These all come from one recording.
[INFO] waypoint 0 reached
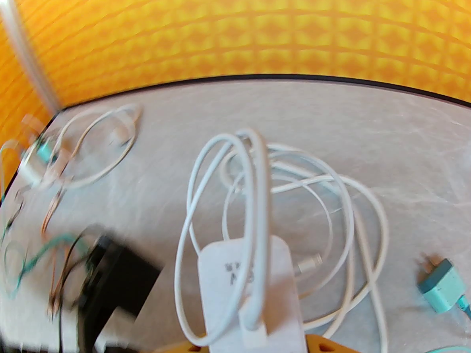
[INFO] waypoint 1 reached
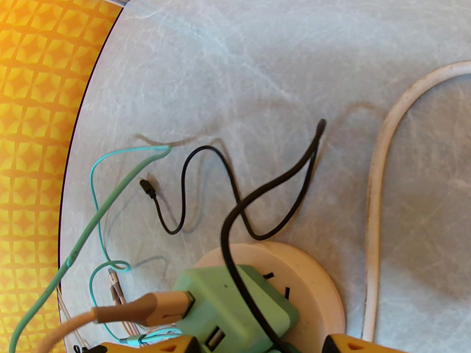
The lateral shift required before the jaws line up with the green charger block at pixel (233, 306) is 0.4 in left.
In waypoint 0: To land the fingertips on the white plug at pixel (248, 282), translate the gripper 0.2 in left, 1.3 in up and 0.1 in back.
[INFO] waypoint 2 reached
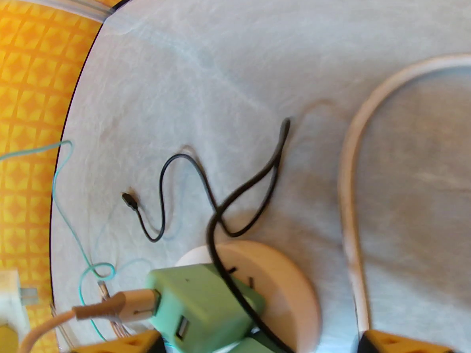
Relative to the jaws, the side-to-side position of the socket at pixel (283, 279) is 0.5 in right.
